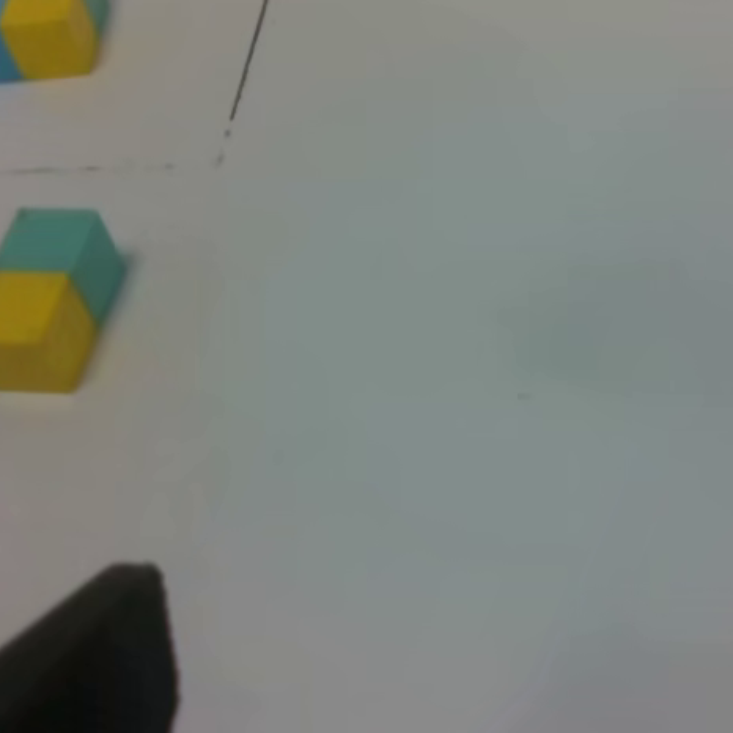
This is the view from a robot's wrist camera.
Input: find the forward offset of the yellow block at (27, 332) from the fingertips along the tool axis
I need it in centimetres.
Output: 23.2
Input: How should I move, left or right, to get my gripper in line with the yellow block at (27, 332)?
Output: left
